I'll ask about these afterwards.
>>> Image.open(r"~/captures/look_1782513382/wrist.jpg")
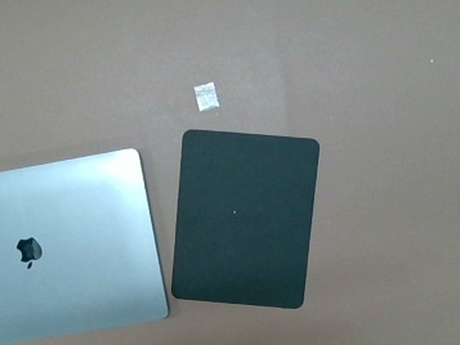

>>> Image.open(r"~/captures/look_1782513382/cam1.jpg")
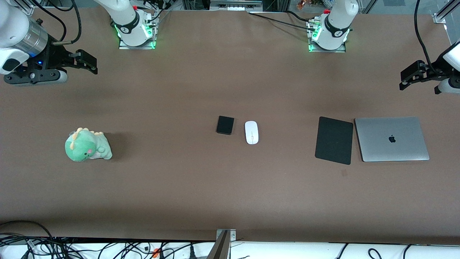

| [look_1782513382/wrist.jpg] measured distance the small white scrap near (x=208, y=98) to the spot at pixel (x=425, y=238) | 31 cm |
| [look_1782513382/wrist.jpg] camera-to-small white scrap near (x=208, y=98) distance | 60 cm |
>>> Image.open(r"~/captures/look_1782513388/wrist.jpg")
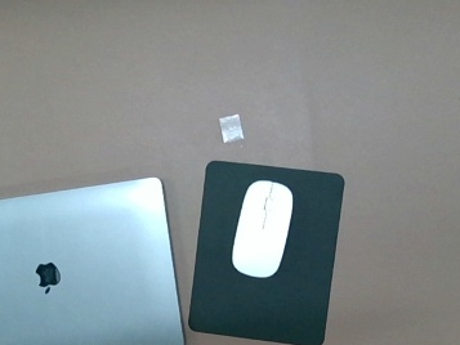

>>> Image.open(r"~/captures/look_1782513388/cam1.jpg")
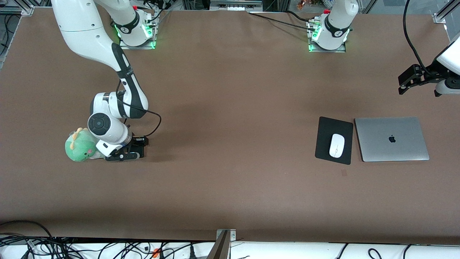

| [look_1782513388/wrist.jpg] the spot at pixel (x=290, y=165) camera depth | 59 cm |
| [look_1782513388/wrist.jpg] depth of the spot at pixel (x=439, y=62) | 59 cm |
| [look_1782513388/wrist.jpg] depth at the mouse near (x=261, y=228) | 59 cm |
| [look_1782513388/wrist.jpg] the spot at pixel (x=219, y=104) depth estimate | 60 cm |
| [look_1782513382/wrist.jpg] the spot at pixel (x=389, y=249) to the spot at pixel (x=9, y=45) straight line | 51 cm |
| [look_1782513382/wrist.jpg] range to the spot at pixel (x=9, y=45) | 59 cm |
